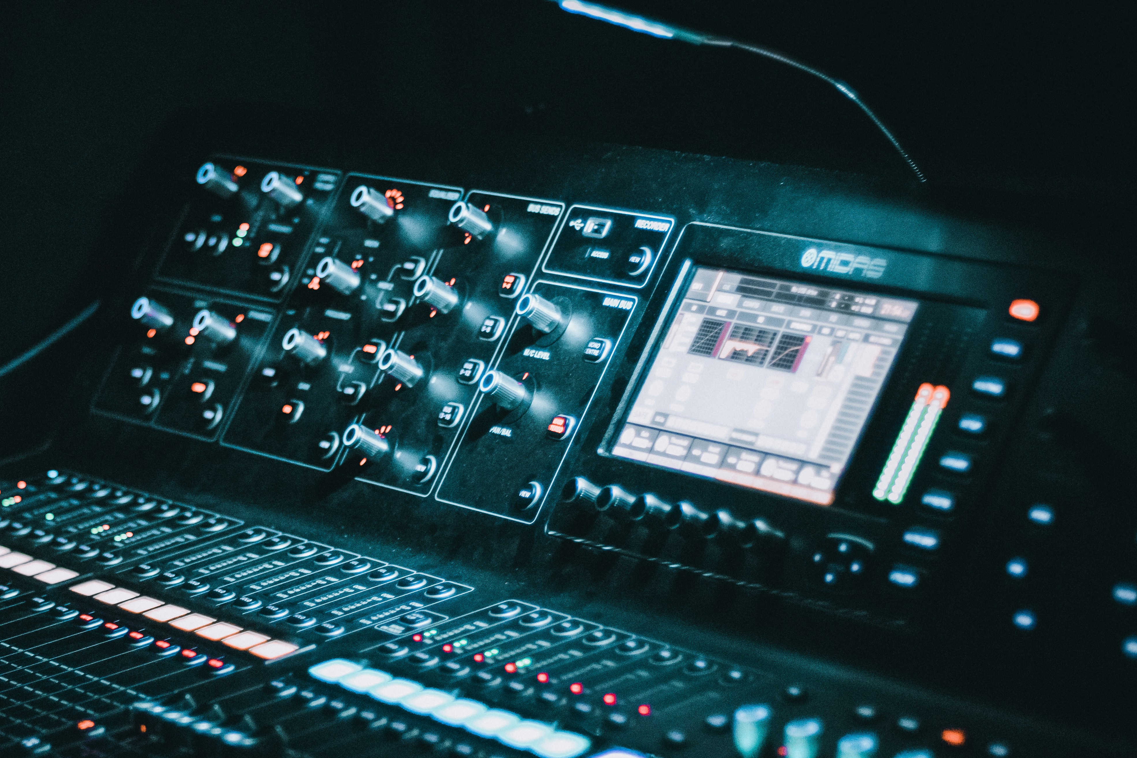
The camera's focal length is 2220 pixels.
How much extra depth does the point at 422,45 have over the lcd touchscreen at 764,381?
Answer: About 42.8 centimetres
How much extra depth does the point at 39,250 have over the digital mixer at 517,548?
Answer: About 33.5 centimetres
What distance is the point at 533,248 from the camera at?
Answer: About 114.2 centimetres
